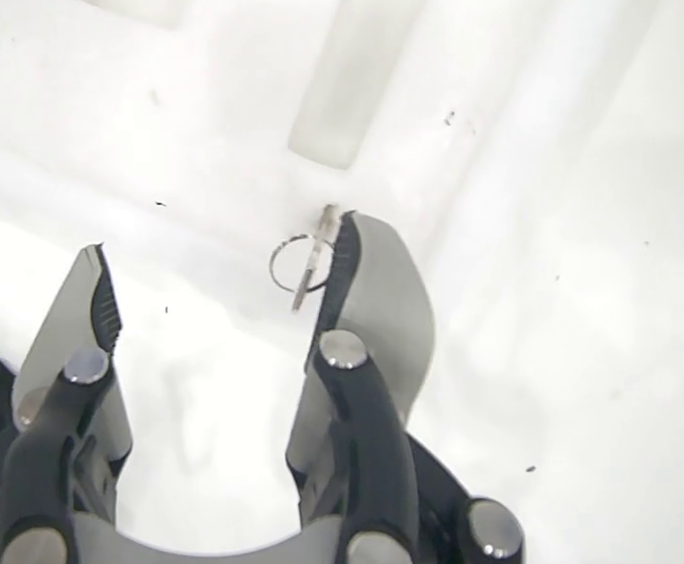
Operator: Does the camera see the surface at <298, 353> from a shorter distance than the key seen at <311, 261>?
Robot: no
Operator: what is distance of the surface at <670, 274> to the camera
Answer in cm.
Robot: 19.9 centimetres
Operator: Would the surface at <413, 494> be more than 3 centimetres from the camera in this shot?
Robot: yes
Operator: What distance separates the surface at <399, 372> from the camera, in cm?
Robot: 9.8 centimetres
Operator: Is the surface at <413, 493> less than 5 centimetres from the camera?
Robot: no
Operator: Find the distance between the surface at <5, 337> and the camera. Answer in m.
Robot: 0.215 metres
